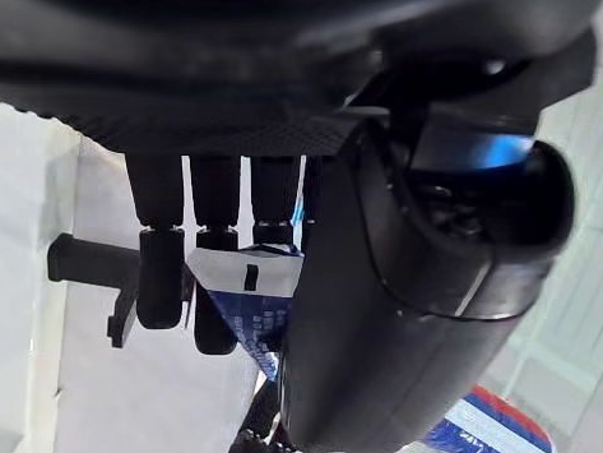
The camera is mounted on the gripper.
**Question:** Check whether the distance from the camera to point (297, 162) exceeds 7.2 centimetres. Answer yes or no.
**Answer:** Yes.

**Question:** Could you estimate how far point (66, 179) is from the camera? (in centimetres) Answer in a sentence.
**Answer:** The camera is separated from point (66, 179) by 46.5 centimetres.

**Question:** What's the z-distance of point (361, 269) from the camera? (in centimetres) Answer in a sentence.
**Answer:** Point (361, 269) lies at roughly 5.3 centimetres from the camera.

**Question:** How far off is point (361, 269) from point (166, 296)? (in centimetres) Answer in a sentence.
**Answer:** distance from point (166, 296) to point (361, 269) is roughly 10.8 centimetres

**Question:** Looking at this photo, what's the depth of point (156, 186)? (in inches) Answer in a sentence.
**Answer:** Relative to the camera, point (156, 186) sits at a depth of 5.2 inches.

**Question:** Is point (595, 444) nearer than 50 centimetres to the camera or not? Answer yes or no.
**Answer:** No.

